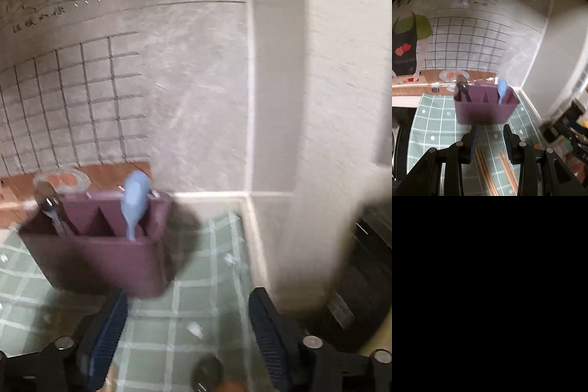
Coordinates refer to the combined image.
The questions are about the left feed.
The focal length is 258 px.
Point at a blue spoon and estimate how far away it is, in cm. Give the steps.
Position in the image: (134, 196)
Opposite edges: (120, 202), (148, 208)
Span in pixels = √((148 - 120)² + (208 - 202)²) = 29 px
Actual span ≈ 3.6 cm
Depth = focal length · actual span / span in pixels = 258 · 3.6 / 29 = 32.0 cm
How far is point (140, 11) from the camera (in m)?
0.239
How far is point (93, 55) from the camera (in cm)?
27.5
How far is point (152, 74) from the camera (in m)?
0.295
